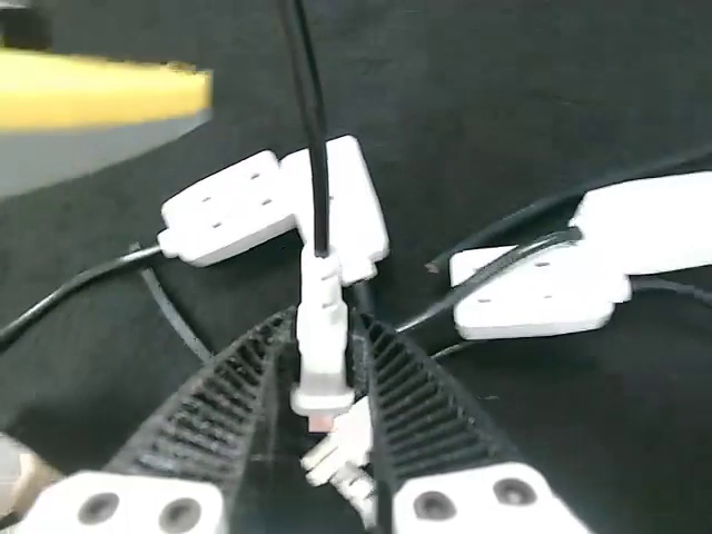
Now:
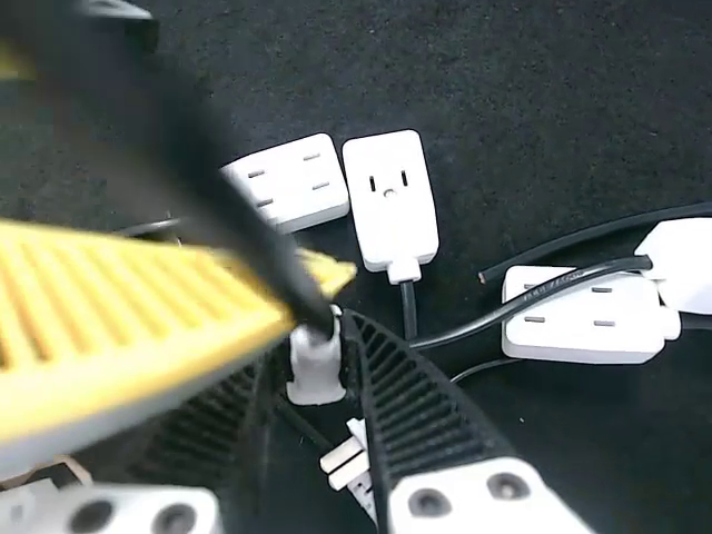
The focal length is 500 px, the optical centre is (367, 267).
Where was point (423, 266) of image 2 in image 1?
[377, 263]
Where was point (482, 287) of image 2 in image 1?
[431, 276]
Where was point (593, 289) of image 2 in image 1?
[535, 264]
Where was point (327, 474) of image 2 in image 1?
[308, 470]
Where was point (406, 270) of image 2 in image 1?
[359, 271]
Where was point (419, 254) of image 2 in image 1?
[370, 253]
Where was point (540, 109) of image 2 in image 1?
[465, 99]
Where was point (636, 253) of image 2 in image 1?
[569, 224]
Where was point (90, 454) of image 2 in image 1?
hidden
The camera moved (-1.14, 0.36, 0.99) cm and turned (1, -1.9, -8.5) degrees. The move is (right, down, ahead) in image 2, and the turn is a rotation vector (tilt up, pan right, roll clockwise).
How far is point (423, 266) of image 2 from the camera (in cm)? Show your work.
Match in image 1: (377, 263)
Lens distortion: small
With the camera's turn undone = (377, 263) rotated by (-1, 1.9, 8.5) degrees = (393, 274)
Parallax in x = 393 - 423 = -30 px
Pixels from centre = 393 - 367 = 26 px
Depth = (focal length × move right - pixels from centre × move ahead) / parallax = (500 × (-1.14) - 26 × 0.99) / (-30) = (-570 - 25.74) / (-30) = -595.74 / (-30) = 19.9 cm
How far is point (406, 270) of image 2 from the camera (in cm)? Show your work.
Match in image 1: (359, 271)
Lens distortion: small
With the camera's turn undone = (359, 271) rotated by (-1, 1.9, 8.5) degrees = (374, 280)
Parallax in x = 374 - 406 = -32 px
Pixels from centre = 374 - 367 = 7 px
Depth = (focal length × move right - pixels from centre × move ahead) / parallax = (500 × (-1.14) - 7 × 0.99) / (-32) = (-570 - 6.93) / (-32) = -576.93 / (-32) = 18.0 cm
